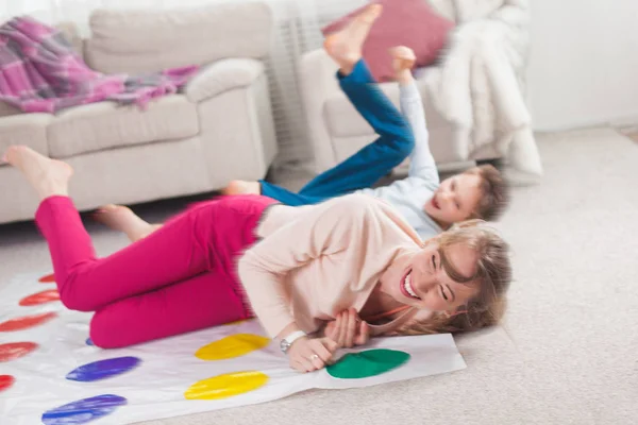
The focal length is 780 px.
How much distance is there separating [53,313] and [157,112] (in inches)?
44.9

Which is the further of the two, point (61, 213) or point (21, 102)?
point (21, 102)

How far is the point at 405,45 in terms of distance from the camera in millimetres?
3494

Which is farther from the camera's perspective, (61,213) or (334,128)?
(334,128)

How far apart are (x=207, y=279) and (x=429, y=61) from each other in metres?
1.90

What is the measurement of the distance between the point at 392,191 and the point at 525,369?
86cm

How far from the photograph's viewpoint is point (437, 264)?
5.16ft

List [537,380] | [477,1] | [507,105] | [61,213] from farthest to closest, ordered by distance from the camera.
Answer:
[477,1] > [507,105] > [61,213] > [537,380]

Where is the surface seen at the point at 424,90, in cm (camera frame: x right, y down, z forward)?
(43, -49, 318)

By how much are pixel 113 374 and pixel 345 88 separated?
1038mm

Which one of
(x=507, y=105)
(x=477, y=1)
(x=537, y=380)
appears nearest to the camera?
(x=537, y=380)

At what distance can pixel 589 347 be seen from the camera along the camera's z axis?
1.73 m

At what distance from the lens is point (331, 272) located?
5.62 ft

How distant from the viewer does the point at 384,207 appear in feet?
5.71

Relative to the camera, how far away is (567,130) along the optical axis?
4.23 m

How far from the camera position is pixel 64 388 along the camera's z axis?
5.87 ft

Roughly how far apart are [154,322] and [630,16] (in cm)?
322

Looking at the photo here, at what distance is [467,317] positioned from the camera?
1785mm

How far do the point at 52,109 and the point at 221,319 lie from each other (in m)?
1.72

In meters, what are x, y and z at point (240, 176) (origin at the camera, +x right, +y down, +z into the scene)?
(-0.33, -0.15, 3.30)

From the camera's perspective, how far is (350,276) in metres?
1.69

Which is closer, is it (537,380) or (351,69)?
(537,380)

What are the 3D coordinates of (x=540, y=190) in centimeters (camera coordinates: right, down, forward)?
(88, -9, 312)
